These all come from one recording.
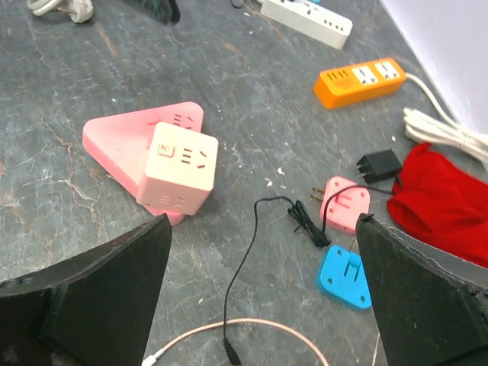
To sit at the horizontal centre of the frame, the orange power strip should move left.
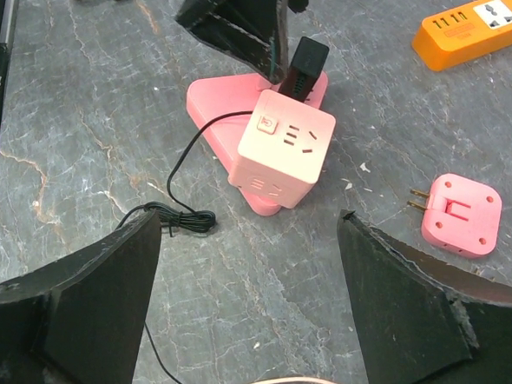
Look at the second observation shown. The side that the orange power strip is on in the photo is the right.
